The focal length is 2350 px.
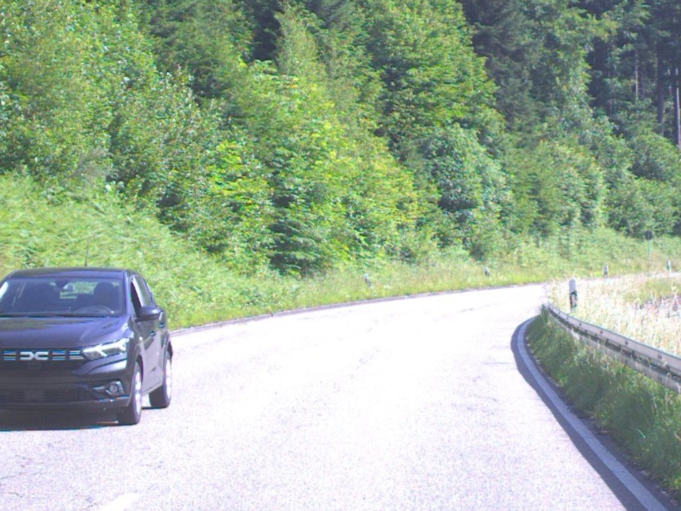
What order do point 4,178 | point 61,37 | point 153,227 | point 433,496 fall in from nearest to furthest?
1. point 433,496
2. point 4,178
3. point 61,37
4. point 153,227

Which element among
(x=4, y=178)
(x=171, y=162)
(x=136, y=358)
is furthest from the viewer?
(x=171, y=162)

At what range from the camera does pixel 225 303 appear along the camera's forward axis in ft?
184

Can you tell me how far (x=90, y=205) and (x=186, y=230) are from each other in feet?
33.6

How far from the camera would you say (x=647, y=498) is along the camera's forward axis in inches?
618

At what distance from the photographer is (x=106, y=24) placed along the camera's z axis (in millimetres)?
64101

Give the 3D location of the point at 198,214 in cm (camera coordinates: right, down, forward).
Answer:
(-433, -123, 7152)

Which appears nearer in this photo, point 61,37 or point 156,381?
point 156,381

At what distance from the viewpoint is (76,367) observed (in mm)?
22856

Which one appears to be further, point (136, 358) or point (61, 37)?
point (61, 37)

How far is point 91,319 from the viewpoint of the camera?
23.5m

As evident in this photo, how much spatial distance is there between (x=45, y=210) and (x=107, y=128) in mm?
15297

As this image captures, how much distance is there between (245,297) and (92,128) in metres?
7.98

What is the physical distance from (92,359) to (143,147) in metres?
44.2

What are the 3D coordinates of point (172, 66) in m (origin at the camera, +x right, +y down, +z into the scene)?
(-5.21, -5.82, 73.33)

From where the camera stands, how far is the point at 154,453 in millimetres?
19234

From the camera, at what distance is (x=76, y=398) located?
22800 millimetres

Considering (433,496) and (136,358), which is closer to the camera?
(433,496)

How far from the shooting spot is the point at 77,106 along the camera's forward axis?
5658 centimetres

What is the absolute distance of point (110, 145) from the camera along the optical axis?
60969mm

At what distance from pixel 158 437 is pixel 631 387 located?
5243 millimetres

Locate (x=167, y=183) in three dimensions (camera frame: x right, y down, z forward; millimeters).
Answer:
(-4963, -2070, 67731)

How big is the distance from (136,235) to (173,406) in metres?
29.0
